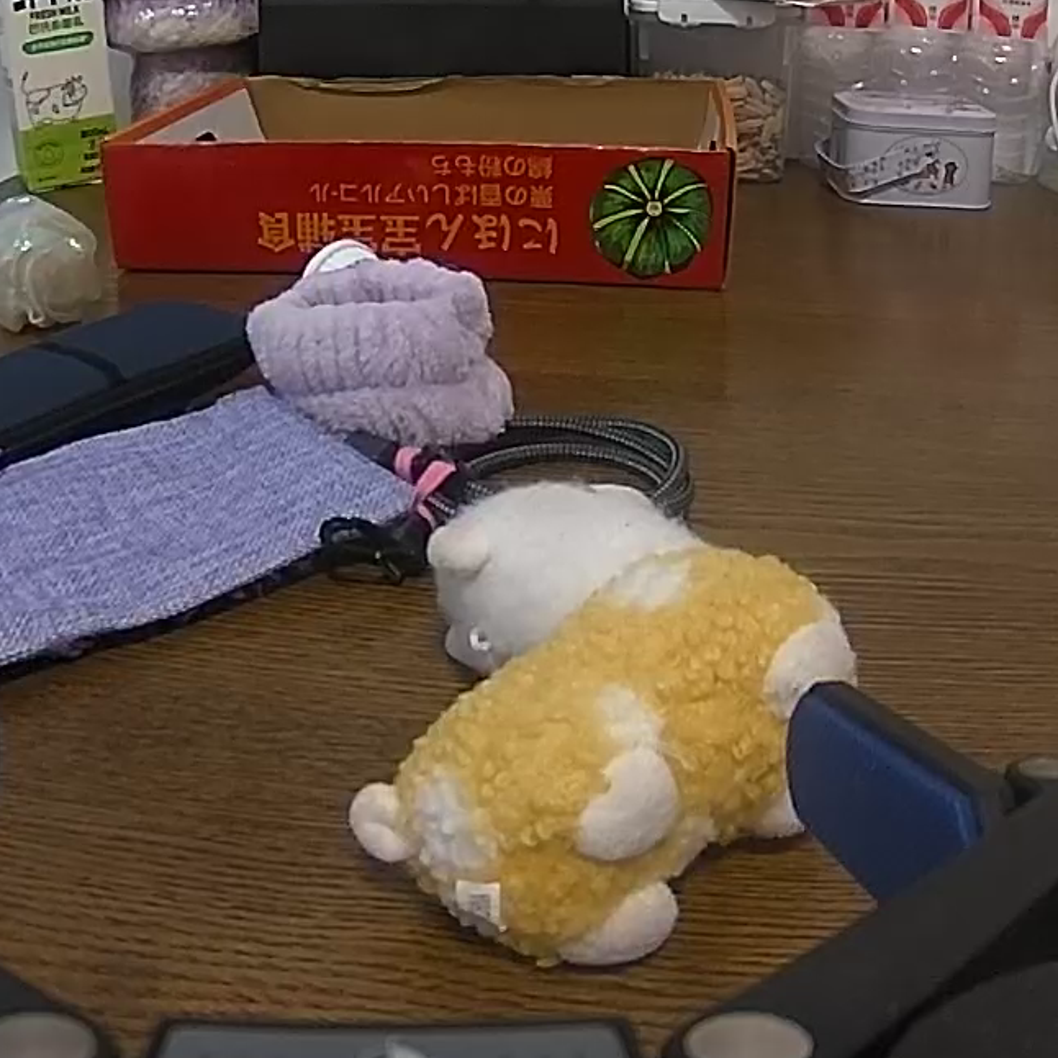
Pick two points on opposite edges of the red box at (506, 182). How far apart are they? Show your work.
True size ≈ 32.2 cm
Opposite edges: (103, 181), (732, 183)
Size in pixels = √((732 - 103)² + (183 - 181)²) = 629 px
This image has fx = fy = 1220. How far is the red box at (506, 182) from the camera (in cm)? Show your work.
Distance from the camera = focal length · true size / size in pixels = 1220 · 32.2 / 629 = 62.5 cm
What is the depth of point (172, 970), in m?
0.222
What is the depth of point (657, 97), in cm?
76.5
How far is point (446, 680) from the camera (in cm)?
31.1
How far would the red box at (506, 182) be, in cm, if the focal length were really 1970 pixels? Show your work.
Distance from the camera = focal length · true size / size in pixels = 1970 · 32.2 / 629 = 100.8 cm
